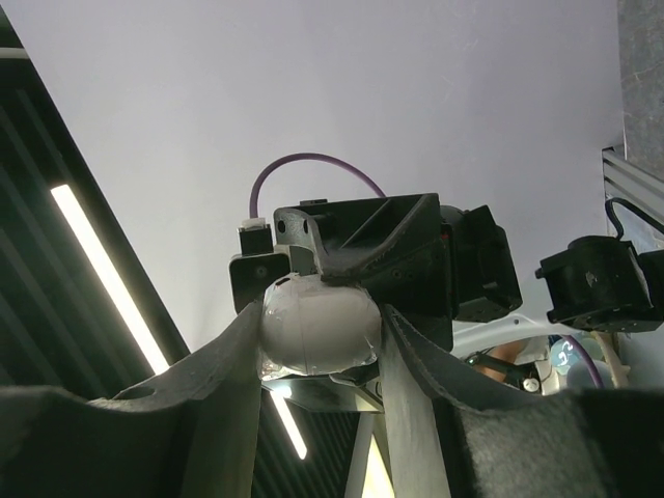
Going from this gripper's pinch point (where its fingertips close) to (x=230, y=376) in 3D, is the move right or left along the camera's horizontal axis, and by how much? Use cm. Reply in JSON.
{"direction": "left", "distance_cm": 1.8}

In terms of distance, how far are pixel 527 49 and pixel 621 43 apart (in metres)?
0.123

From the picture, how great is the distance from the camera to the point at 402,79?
2.096 feet

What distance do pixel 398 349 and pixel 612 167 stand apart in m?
0.662

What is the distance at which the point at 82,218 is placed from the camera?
1.770m

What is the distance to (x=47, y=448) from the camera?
0.109 feet

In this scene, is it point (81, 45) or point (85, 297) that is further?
point (85, 297)

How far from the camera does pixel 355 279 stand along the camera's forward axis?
140mm

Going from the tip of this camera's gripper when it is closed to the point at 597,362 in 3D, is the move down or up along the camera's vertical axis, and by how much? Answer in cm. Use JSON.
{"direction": "down", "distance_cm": 18.2}

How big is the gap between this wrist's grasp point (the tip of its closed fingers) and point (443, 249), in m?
0.080

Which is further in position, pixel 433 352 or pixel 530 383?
pixel 530 383

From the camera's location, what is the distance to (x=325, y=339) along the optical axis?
124 mm

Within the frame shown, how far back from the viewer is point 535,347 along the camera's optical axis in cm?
125.1

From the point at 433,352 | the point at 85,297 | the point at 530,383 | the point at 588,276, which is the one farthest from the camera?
the point at 85,297

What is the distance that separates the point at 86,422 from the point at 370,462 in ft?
19.684

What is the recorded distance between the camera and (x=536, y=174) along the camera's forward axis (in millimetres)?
663

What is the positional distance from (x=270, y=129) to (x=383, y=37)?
238 mm

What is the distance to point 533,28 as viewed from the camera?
57.5 centimetres

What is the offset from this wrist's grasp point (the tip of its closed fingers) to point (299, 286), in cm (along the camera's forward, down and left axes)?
(-1.2, -0.8, 0.8)

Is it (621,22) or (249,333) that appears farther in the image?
(621,22)

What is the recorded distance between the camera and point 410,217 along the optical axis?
173mm

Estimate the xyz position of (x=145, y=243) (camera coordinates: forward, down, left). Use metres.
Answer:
(0.872, -0.014, 0.398)

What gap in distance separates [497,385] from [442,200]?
0.673 meters

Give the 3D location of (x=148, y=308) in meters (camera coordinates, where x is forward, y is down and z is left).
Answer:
(2.024, 0.295, 0.908)

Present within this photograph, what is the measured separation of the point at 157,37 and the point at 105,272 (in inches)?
54.84

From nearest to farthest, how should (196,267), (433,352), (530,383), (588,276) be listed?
(433,352)
(588,276)
(196,267)
(530,383)

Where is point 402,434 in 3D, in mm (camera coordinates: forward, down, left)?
(92, 42, -16)
